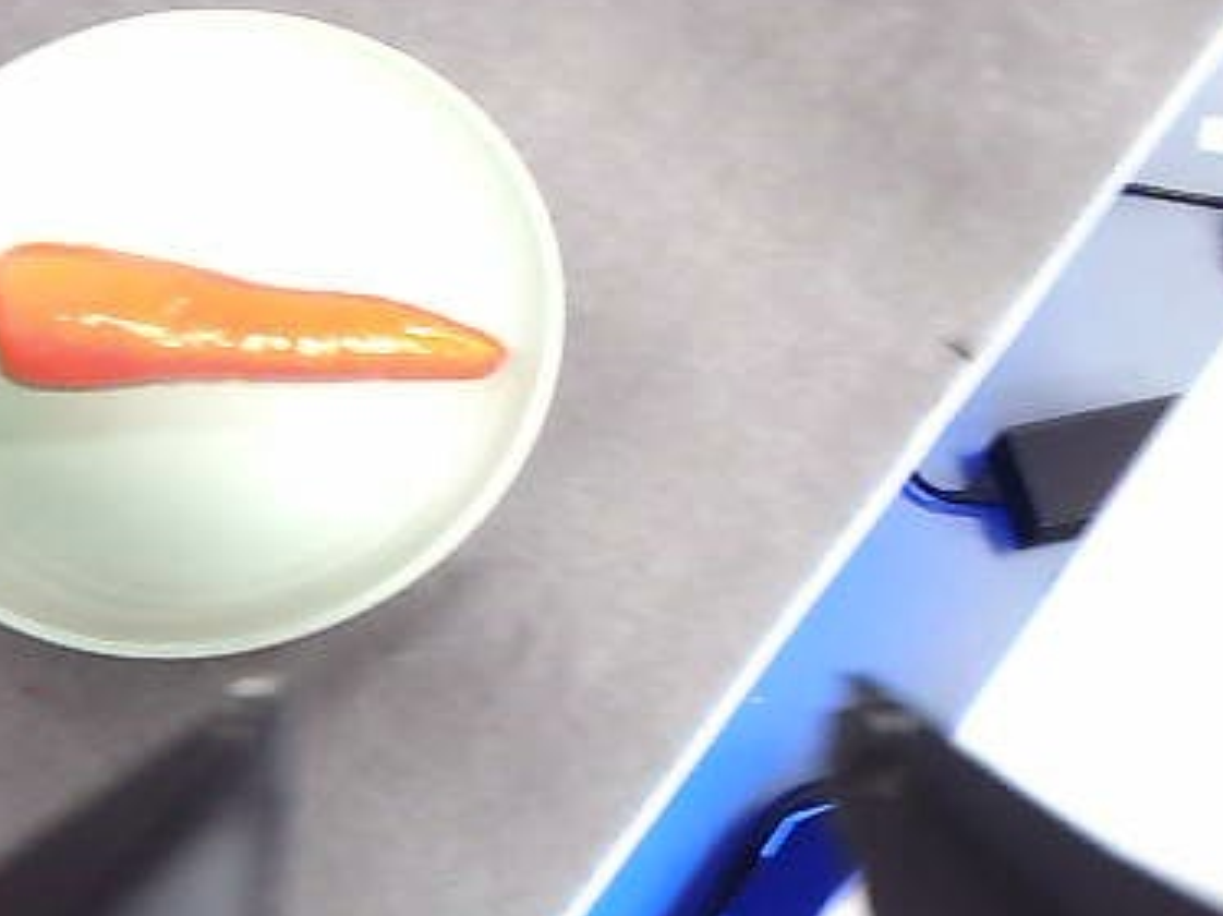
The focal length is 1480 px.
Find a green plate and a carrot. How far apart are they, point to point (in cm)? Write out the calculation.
Green plate: at (194, 492), depth ≈ 41.3 cm
Carrot: at (240, 325), depth ≈ 40.8 cm
Difference in the image plane ≈ 4.8 cm
Depth difference = 41.3 - 40.8 = 0.5 cm
Total distance = √(difference in the image plane² + depth difference²) = √(4.8² + 0.5²) = 4.8 cm
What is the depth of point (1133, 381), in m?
1.300
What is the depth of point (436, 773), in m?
0.387
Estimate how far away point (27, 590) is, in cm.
40.1
